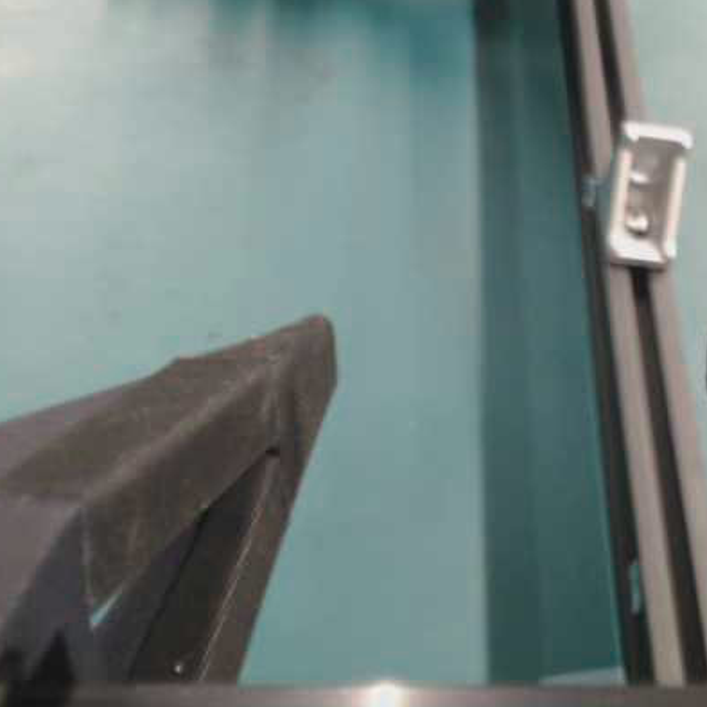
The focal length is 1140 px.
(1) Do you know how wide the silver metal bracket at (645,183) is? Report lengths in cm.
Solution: 2.2cm.
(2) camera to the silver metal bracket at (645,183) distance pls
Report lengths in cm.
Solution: 32.7cm.
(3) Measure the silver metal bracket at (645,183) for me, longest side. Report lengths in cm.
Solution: 3.8cm.
